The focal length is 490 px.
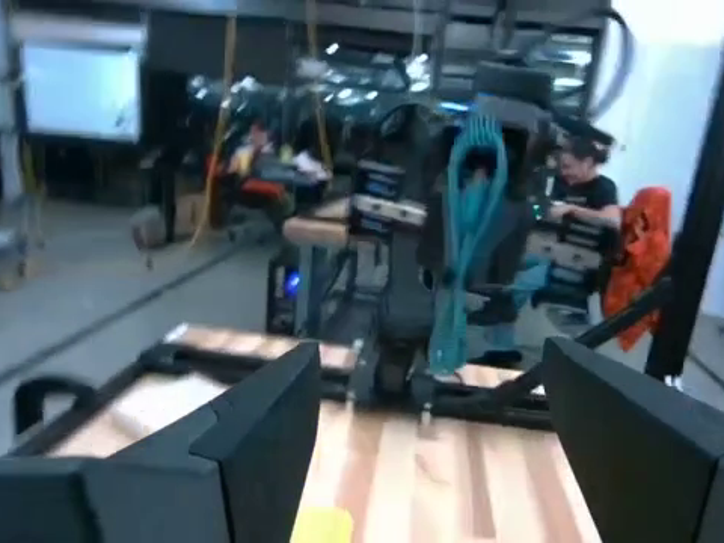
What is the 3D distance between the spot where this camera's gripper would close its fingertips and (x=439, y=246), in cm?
21.9

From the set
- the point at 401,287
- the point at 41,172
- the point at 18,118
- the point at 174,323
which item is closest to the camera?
the point at 401,287

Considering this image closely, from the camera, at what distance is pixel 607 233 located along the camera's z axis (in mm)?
2294

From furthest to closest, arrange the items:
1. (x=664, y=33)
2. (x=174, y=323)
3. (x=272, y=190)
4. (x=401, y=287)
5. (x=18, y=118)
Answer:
(x=18, y=118)
(x=272, y=190)
(x=664, y=33)
(x=174, y=323)
(x=401, y=287)

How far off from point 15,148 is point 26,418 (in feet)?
16.34

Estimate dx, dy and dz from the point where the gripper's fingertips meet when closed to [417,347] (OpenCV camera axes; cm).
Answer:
(6.2, 8.7, 57.4)

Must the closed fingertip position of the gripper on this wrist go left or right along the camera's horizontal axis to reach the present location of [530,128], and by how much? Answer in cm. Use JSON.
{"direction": "right", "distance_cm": 9.5}

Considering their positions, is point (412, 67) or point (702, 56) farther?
point (412, 67)

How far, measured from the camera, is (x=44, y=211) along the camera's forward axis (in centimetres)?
531.0

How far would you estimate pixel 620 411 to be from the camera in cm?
7.4

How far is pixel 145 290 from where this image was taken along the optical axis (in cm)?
354.3

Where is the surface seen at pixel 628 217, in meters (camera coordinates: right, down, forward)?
(1.307, -0.263, 2.327)

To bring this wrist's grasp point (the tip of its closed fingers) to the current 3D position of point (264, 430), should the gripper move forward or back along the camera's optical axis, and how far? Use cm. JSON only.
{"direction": "back", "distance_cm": 3.8}

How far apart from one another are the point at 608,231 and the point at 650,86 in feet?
6.19

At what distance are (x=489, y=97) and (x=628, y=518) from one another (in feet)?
1.10

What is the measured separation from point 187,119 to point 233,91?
48.3cm

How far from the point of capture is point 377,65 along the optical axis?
4.54 metres

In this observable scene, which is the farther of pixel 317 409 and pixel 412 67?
pixel 412 67

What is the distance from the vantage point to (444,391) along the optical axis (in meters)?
0.72

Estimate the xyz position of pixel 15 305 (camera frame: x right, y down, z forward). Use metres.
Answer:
(-2.142, 0.211, 3.106)

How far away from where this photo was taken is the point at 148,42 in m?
4.58

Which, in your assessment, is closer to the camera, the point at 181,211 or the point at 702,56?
the point at 702,56

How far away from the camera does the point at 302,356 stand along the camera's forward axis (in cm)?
9.5

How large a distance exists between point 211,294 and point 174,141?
68.14 inches

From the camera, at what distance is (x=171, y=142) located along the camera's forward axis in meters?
4.50

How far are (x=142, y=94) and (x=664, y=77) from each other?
168.06 inches

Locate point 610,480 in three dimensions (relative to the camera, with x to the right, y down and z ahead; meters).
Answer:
(0.041, 0.034, 0.078)
